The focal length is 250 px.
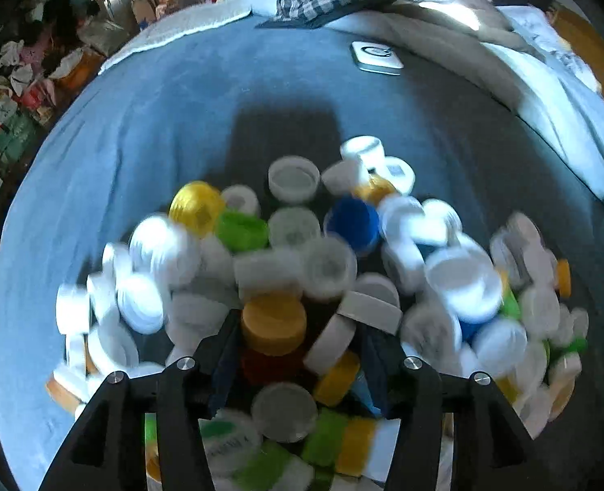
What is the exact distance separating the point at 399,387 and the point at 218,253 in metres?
0.10

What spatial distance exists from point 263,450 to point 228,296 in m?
0.07

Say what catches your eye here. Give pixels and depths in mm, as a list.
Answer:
- tilted white cap (331, 344): 95 mm
- orange cap (274, 328): 92 mm

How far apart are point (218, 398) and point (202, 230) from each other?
0.09 meters

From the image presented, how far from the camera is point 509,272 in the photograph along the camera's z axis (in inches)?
4.49

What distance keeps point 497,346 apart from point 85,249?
0.28 meters

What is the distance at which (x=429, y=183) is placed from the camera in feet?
0.54

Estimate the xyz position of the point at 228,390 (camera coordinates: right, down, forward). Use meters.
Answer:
(-0.027, 0.053, 0.078)

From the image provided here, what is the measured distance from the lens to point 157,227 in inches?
4.77

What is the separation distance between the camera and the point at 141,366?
98 mm

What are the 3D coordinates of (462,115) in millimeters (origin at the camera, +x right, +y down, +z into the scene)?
(183, -150, 213)

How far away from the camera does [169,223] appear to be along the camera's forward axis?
0.12 metres

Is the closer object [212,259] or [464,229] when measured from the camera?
[212,259]

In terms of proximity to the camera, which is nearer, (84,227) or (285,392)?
(285,392)

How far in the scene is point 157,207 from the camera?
156 mm

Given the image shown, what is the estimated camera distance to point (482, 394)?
52 mm

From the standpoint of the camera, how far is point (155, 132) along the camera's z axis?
196mm

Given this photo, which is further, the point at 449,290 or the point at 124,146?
the point at 124,146
